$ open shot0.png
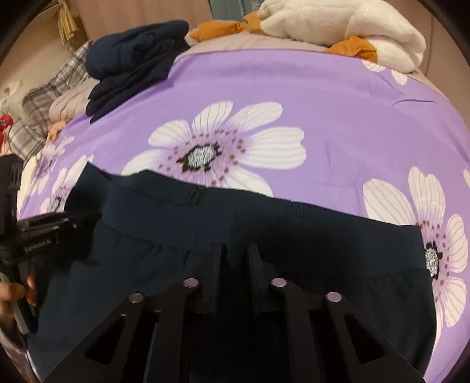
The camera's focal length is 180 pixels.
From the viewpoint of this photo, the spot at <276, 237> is 13.7 cm away.
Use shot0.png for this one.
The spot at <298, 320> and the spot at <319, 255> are 8.6 cm apart.
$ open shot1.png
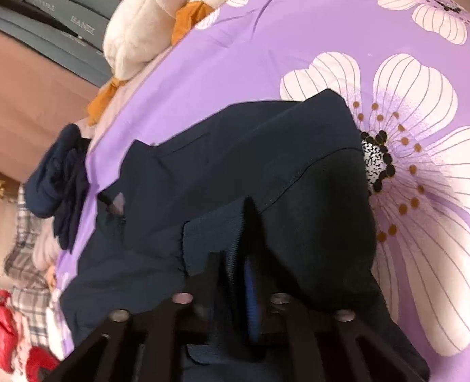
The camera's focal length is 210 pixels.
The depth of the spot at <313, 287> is 9.0 cm.
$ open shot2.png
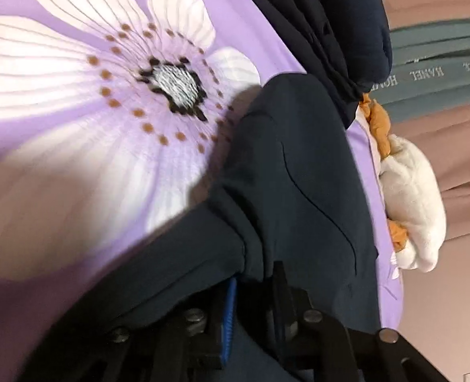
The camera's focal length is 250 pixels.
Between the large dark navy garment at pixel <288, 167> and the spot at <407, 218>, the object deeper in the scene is the spot at <407, 218>.
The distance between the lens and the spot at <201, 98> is 14.8 cm.
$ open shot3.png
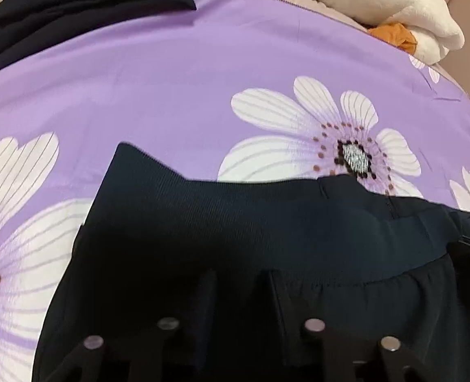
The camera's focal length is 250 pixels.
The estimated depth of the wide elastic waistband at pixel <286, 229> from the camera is 13.8 cm.
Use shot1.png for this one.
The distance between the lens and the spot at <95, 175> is 41.8 cm.
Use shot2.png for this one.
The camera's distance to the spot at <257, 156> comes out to 13.3 cm.
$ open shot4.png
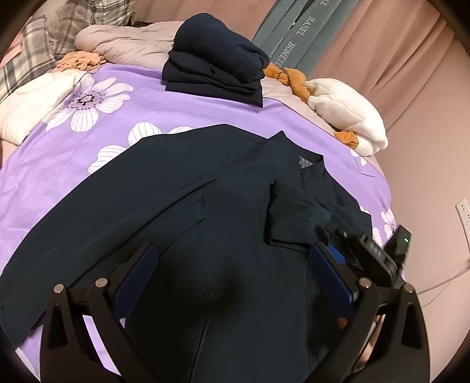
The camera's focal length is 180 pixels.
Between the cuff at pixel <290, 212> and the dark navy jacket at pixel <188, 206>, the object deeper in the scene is the cuff.
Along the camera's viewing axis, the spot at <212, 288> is 19.9 cm out.
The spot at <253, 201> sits 29.2 cm from the camera.
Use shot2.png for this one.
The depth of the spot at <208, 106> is 15.2 cm.
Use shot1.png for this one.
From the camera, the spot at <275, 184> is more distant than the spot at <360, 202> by 2.7 cm.
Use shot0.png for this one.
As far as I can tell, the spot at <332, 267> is 12.3 cm from the camera.
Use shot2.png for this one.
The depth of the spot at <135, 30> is 11.2 cm.
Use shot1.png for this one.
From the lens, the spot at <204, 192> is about 16.8 cm away.
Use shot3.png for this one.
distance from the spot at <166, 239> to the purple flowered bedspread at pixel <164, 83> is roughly 14.3 cm
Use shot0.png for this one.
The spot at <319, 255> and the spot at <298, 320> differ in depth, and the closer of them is the spot at <298, 320>.
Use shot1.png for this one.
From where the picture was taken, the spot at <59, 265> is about 56.6 cm away.
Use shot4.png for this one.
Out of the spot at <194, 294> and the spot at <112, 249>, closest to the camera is the spot at <112, 249>.
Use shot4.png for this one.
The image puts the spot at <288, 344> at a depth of 18.0 cm.
